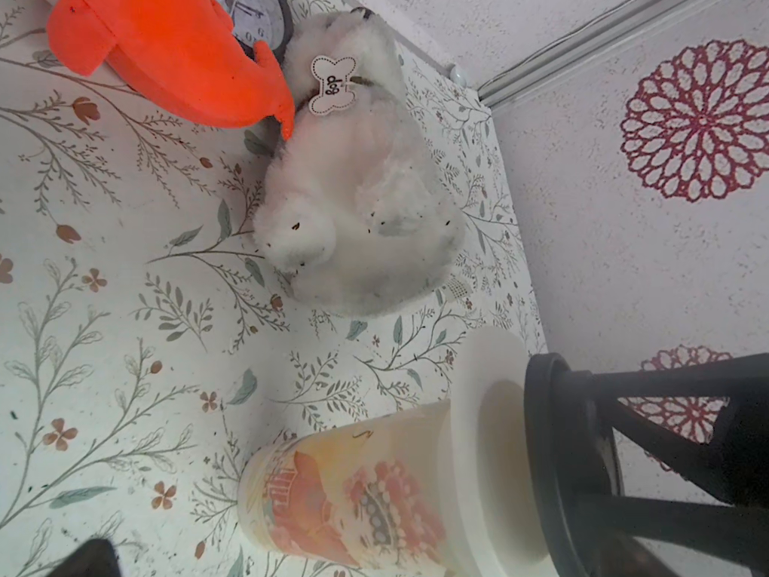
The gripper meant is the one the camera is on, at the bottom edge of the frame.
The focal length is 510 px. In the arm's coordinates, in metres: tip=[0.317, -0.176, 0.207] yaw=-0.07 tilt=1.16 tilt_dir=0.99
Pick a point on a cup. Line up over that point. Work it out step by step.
Cup: at (349, 509)
Spot straight below the gripper: (14, 552)
Gap right in the picture ≈ 0.112 m
Gap up in the picture ≈ 0.017 m
Picture right, in the arm's axes = (cos(yaw), sin(yaw)) = (cos(-0.07), sin(-0.07)) = (0.998, -0.070)
Picture up, in the arm's axes = (-sin(yaw), cos(yaw)) = (0.070, 0.998)
Move = gap right × picture right + gap up × picture up = 0.112 × (0.998, -0.070) + 0.017 × (0.070, 0.998) = (0.113, 0.009) m
Target = tip + move = (0.317, -0.176) + (0.113, 0.009) = (0.430, -0.167) m
Distance to move = √(0.113² + 0.009²) = 0.113 m
Lined up before moving (within 0.02 m)? 0.113 ≥ 0.02, so no
